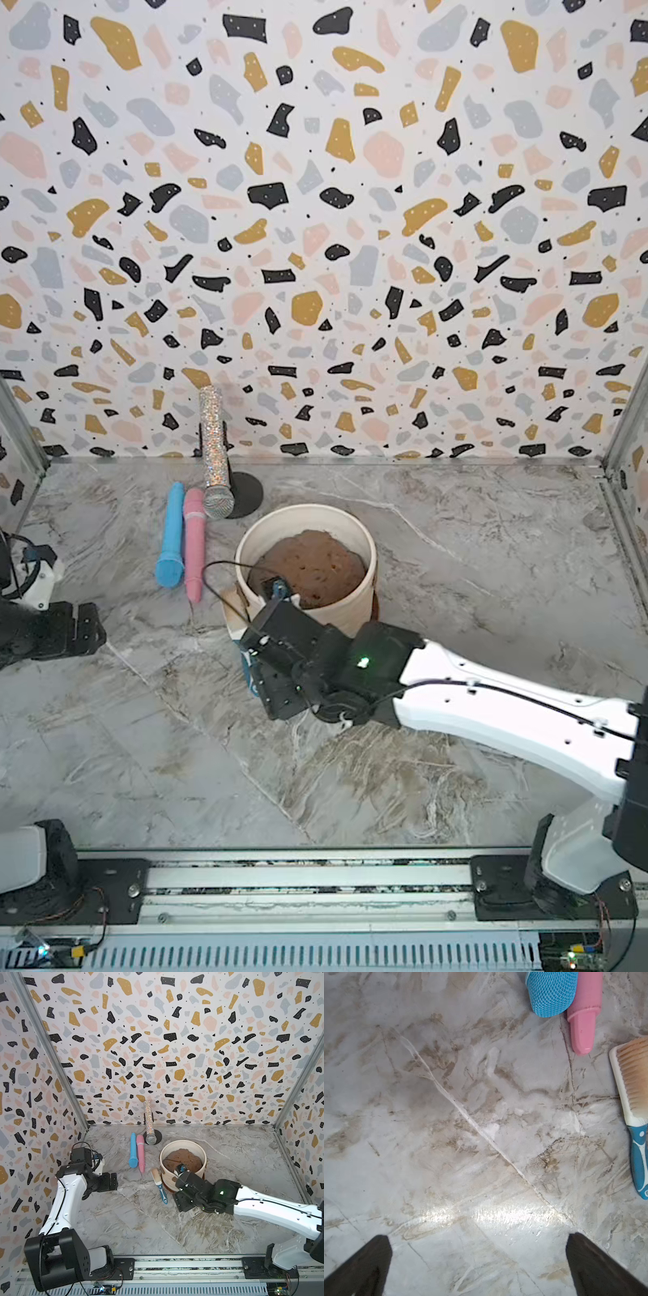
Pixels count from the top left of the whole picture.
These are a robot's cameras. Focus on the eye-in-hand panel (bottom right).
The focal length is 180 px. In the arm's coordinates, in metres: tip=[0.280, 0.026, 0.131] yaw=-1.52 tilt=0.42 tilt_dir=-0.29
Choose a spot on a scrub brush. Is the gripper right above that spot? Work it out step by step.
Scrub brush: pixel (640, 1090)
Going straight down, the gripper lands at: (464, 1178)
Error right in the image ≈ 0.202 m
Error up in the image ≈ 0.095 m
Image right, in the arm's axes = (cos(yaw), sin(yaw)) = (cos(-1.52), sin(-1.52)) = (0.051, -0.999)
Image up, in the arm's axes = (-sin(yaw), cos(yaw)) = (0.999, 0.051)
Move = error right × image right + error up × image up = 0.202 × (0.051, -0.999) + 0.095 × (0.999, 0.051) = (0.105, -0.197) m
Goal = tip + move = (0.280, 0.026) + (0.105, -0.197) = (0.385, -0.171) m
Length of the move = √(0.105² + (-0.197)²) = 0.223 m
Lined up (within 0.02 m)? 0.223 ≥ 0.02, so no
